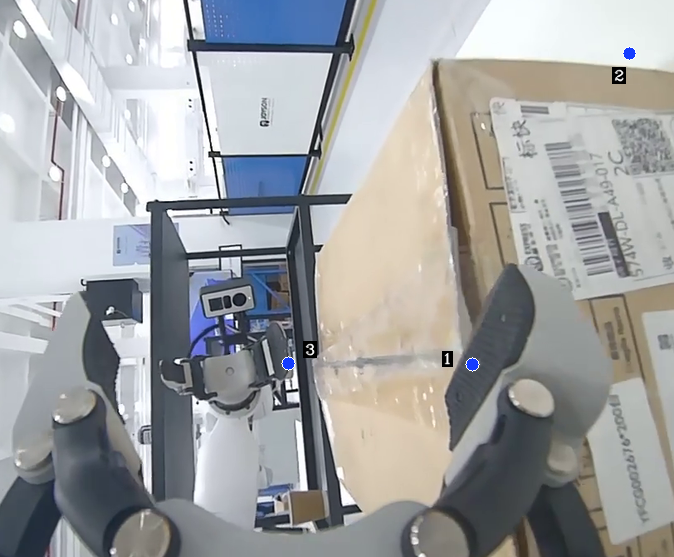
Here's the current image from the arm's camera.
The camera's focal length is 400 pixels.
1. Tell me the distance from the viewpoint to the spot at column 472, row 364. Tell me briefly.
9.3 cm, roughly.
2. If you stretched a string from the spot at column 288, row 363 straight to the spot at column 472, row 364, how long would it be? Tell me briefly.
Just about 31.9 cm.
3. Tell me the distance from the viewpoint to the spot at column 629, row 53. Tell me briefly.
Its depth is about 23.8 cm.
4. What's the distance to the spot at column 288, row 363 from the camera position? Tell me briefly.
It's 39.5 cm away.
